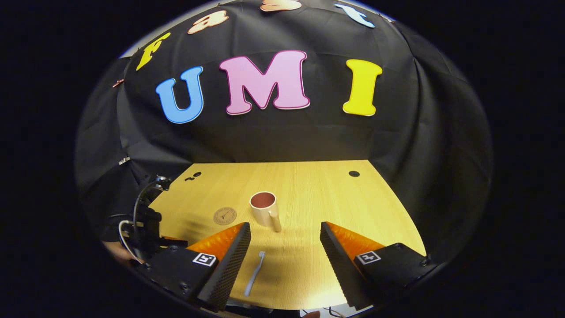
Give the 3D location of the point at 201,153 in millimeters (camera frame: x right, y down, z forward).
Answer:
(-482, -64, 736)

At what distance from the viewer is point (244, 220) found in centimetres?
40.2

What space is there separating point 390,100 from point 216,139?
87.9 cm

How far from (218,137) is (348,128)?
2.048 feet

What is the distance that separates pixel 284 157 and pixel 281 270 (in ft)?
1.864

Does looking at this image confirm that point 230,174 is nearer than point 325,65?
No

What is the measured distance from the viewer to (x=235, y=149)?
0.694 metres

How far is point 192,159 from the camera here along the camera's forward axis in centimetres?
74.6

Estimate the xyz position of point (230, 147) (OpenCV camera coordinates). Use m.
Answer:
(-0.273, -0.090, 0.689)

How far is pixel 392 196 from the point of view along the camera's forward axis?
396 mm

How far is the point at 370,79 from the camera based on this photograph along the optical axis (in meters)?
0.410

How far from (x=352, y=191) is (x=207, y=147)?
760mm

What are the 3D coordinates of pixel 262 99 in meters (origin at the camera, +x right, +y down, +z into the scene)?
(-0.083, -0.290, 0.515)

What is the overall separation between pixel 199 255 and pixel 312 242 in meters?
0.320

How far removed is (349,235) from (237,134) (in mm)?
639

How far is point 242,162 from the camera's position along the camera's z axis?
0.758 m

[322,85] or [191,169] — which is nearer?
[322,85]

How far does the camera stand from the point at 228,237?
10.8 centimetres

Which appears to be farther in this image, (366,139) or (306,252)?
(366,139)

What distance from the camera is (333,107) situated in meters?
0.528

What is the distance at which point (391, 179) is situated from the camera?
677 millimetres

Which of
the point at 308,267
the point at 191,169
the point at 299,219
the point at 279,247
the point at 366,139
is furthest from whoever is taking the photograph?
the point at 191,169

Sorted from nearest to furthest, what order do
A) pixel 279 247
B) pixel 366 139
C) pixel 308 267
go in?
pixel 308 267
pixel 279 247
pixel 366 139
